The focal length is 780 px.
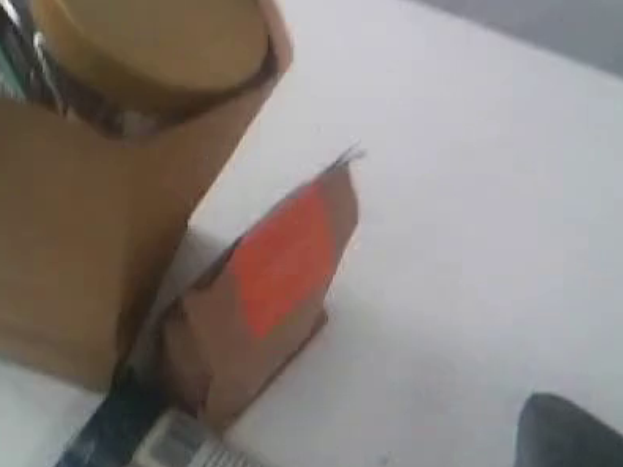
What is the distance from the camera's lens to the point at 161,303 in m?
0.512

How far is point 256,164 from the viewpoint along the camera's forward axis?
59.5cm

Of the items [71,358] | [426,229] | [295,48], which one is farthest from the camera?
[295,48]

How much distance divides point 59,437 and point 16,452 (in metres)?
0.025

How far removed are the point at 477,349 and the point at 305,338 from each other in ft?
0.422

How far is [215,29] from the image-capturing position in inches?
11.85

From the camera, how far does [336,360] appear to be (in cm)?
52.3

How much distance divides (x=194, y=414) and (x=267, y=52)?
9.60 inches

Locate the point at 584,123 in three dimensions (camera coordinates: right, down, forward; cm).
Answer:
(23.0, -9.3, 69.5)

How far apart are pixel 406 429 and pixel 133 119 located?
1.018 feet

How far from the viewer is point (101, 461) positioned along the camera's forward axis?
1.424ft

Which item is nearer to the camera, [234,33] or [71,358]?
[234,33]

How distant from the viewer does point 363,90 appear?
2.173 feet

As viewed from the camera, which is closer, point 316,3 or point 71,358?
point 71,358

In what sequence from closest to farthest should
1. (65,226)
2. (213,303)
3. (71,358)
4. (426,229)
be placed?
(65,226) < (213,303) < (71,358) < (426,229)

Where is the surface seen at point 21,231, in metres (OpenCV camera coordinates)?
(-0.120, -0.001, 0.312)

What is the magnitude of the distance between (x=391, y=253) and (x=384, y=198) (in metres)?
0.049

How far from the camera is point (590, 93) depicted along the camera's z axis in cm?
71.8

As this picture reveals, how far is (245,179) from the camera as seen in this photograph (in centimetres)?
58.5

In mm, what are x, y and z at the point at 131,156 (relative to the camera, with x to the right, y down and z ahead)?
(-60, -26, 255)

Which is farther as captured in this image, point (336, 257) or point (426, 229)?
point (426, 229)

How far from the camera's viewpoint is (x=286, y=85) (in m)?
0.646

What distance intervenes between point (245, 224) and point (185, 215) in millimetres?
214
